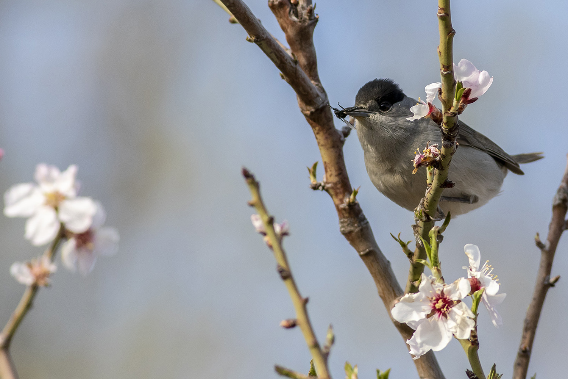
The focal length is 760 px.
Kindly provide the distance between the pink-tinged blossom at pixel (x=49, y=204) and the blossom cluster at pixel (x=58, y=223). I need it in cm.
1.1 centimeters

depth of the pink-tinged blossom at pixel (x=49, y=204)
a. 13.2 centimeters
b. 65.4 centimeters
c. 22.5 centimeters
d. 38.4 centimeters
d

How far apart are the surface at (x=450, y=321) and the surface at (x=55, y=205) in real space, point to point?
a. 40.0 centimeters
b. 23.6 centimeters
b

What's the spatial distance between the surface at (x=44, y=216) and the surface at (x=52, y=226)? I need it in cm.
0.6 centimeters

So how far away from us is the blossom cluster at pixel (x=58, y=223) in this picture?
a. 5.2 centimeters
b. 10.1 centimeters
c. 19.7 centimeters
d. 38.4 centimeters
d

